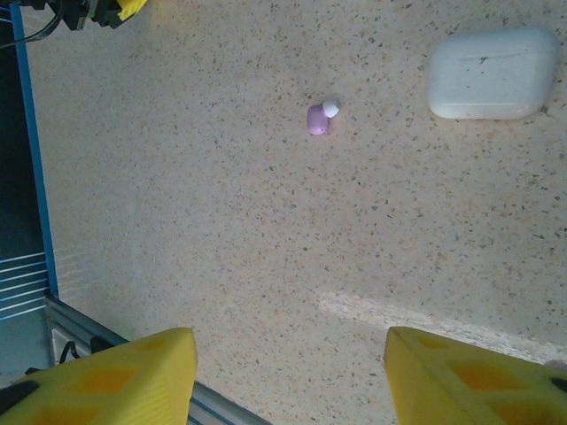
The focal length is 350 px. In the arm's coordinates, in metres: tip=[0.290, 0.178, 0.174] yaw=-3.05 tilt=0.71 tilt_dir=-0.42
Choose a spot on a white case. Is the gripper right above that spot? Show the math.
White case: at (492, 75)
Going straight down, the gripper lands at: (440, 241)
Gap right in the image ≈ 0.027 m
Gap up in the image ≈ 0.093 m
Image right, in the arm's axes = (cos(yaw), sin(yaw)) = (cos(-3.05), sin(-3.05)) = (-0.996, -0.091)
Image up, in the arm's axes = (-sin(yaw), cos(yaw)) = (0.091, -0.996)
Move = gap right · image right + gap up · image up = 0.027 · (-0.996, -0.091) + 0.093 · (0.091, -0.996) = (-0.018, -0.095) m
New position = tip + move = (0.290, 0.178) + (-0.018, -0.095) = (0.272, 0.083) m
Distance to move = √((-0.018)² + (-0.095)²) = 0.097 m
Lined up (within 0.02 m)? 0.097 ≥ 0.02, so no
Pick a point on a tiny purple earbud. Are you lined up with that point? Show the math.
Tiny purple earbud: at (317, 118)
Going straight down, the gripper lands at: (440, 241)
Gap right in the image ≈ -0.084 m
Gap up in the image ≈ 0.083 m
Image right, in the arm's axes = (cos(yaw), sin(yaw)) = (cos(-3.05), sin(-3.05)) = (-0.996, -0.091)
Image up, in the arm's axes = (-sin(yaw), cos(yaw)) = (0.091, -0.996)
Move = gap right · image right + gap up · image up = -0.084 · (-0.996, -0.091) + 0.083 · (0.091, -0.996) = (0.091, -0.075) m
New position = tip + move = (0.290, 0.178) + (0.091, -0.075) = (0.381, 0.103) m
Distance to move = √(0.091² + (-0.075)²) = 0.118 m
Lined up (within 0.02 m)? 0.118 ≥ 0.02, so no
